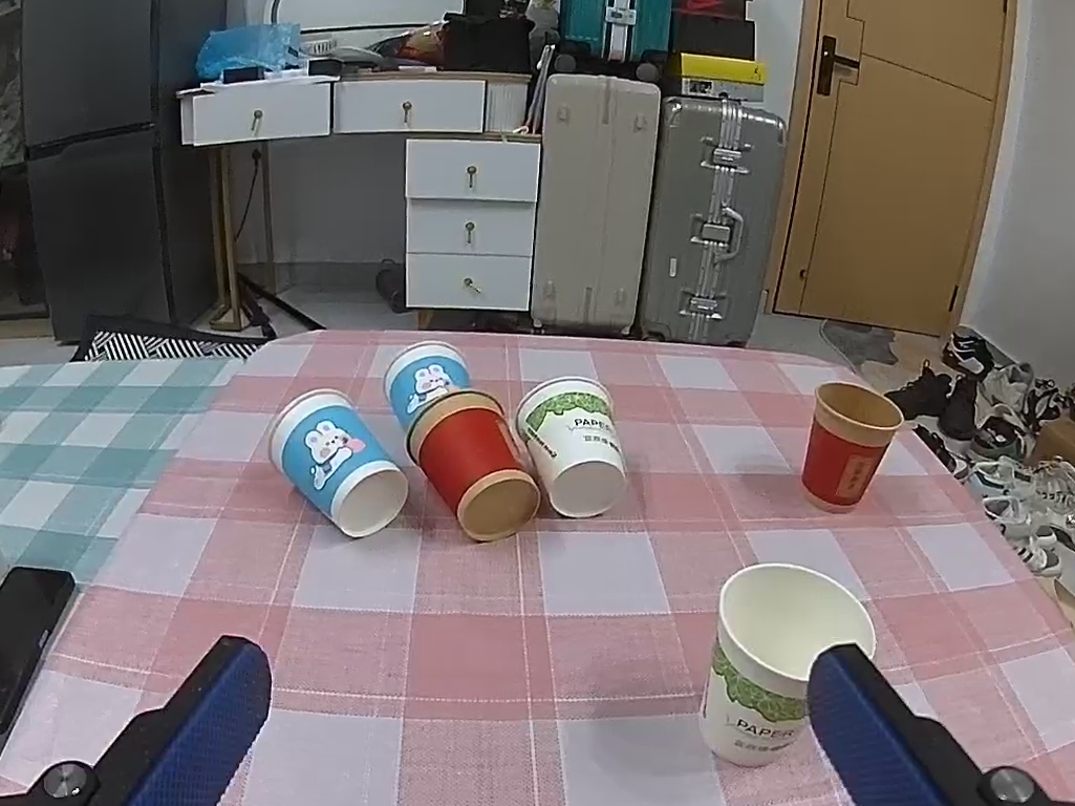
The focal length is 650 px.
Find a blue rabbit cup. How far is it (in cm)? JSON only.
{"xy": [340, 465], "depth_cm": 38.8}
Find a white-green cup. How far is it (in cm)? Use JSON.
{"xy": [576, 449], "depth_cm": 42.5}
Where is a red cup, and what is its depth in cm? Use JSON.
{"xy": [476, 465], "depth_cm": 40.3}
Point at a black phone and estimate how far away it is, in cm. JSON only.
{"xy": [9, 649], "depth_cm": 36.1}
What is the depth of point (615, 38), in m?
1.415
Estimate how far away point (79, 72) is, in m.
1.221
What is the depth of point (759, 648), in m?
0.295
